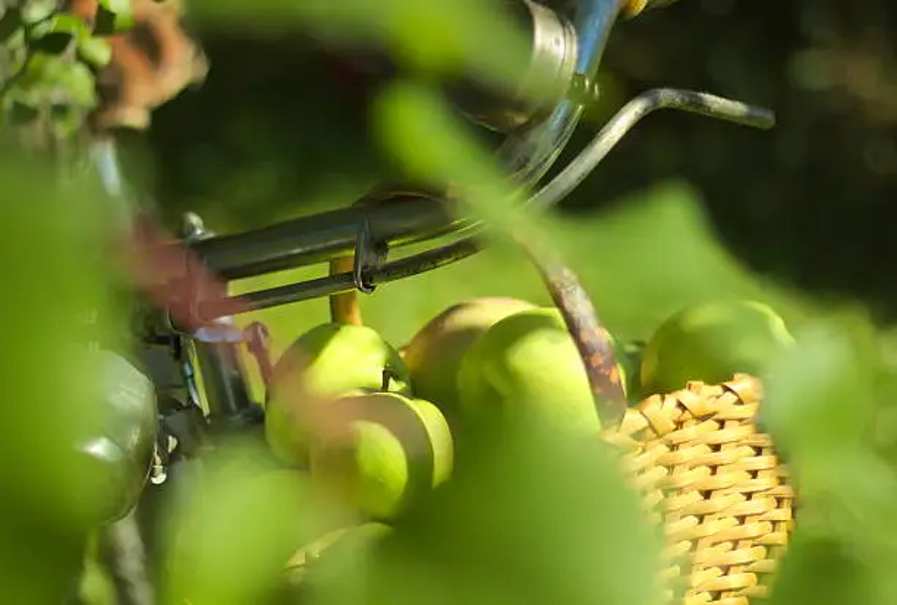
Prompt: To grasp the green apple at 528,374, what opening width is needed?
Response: 6.9 cm

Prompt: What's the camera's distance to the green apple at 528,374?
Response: 99.8 cm

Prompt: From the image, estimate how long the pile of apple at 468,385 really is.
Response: 27.6 cm

